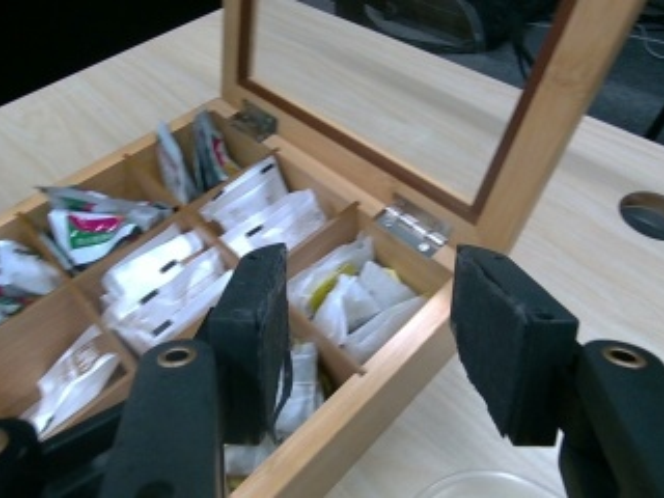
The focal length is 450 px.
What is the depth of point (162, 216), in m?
0.252
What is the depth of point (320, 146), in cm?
27.2
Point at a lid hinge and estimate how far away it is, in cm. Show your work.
Location: (403, 218)
Edges: (384, 209), (443, 244)
Size in pixels = sqrt((443 - 384)^2 + (244 - 209)^2) = 69 px
Real size ≈ 3.8 cm
Distance = focal length * real size / size in pixels = 450 * 3.8 / 69 = 24.8 cm
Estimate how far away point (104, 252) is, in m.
0.252
